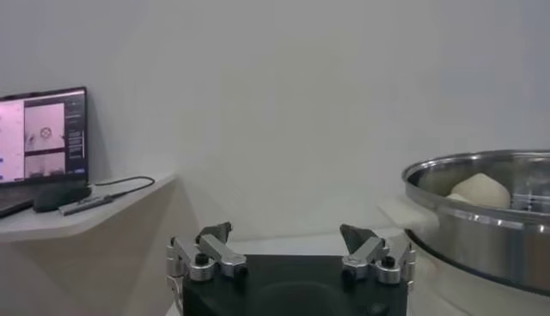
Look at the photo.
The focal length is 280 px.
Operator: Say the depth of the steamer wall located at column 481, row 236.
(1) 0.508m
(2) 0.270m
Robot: 2
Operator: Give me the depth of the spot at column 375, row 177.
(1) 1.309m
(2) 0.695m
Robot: 2
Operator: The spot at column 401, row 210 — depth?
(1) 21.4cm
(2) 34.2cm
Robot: 2
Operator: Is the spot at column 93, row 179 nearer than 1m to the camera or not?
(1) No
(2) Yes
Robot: 2
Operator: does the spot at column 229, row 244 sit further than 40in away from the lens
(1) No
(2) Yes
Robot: 1
